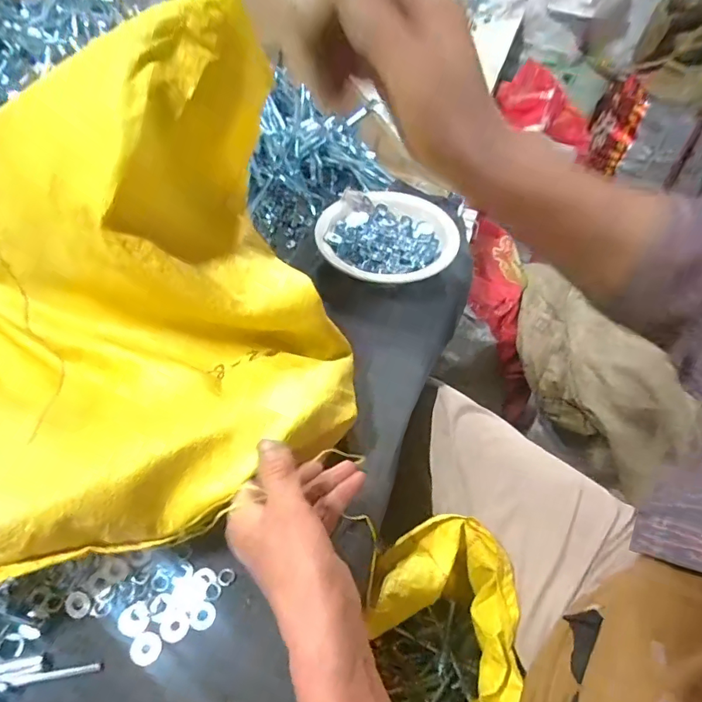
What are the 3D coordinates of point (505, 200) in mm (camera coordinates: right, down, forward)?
(95, -91, 289)

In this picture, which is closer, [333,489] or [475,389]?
[333,489]

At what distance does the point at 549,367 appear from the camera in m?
0.75

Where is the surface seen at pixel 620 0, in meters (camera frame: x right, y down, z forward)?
(0.731, -0.942, 1.330)

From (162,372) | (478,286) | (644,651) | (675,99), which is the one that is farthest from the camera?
(675,99)

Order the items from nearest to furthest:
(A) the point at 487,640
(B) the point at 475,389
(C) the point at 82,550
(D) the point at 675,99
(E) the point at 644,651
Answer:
(E) the point at 644,651
(C) the point at 82,550
(A) the point at 487,640
(B) the point at 475,389
(D) the point at 675,99

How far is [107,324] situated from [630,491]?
69.9 centimetres

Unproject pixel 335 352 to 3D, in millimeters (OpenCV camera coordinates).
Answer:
(-15, 3, 423)

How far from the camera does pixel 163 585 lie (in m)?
0.33

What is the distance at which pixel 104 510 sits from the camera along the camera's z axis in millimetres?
279

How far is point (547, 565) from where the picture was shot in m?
0.45

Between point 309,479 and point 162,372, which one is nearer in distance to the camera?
point 309,479

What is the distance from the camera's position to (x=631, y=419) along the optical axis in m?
0.63

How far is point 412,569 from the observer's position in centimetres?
42.7

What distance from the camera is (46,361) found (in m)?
0.40

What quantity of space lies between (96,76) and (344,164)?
410 mm

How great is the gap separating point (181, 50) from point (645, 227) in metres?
0.32

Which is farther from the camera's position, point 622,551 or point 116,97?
point 622,551

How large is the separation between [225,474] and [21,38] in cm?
66.4

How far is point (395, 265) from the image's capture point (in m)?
0.56

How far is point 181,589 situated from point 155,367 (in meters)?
0.18

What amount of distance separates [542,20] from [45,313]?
1.56 meters

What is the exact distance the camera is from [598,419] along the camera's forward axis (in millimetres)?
676
